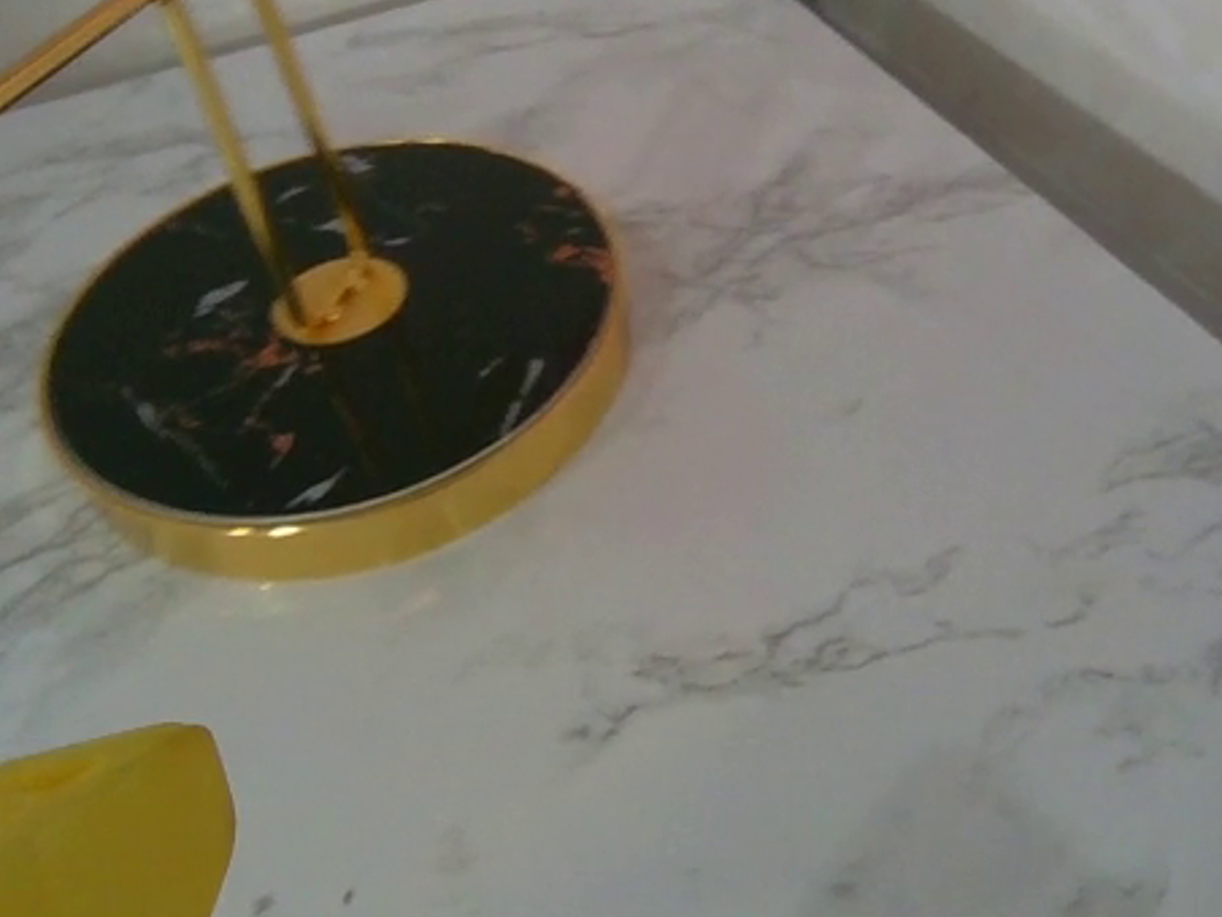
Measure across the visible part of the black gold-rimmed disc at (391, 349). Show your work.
Physical span ≈ 14.3 cm
Edge pixels: (61, 449), (618, 282)
Span in the image = √((618 − 61)² + (449 − 282)²) = 581 px
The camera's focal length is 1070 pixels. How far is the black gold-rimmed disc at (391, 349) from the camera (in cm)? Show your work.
Depth = focal length × physical span ÷ span in the image = 1070 × 14.3 ÷ 581 = 26.3 cm
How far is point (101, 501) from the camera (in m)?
0.250
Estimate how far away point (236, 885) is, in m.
0.205
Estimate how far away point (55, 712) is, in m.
0.231
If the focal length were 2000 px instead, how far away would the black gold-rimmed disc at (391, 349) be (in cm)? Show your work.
Depth = focal length × physical span ÷ span in the image = 2000 × 14.3 ÷ 581 = 49.2 cm
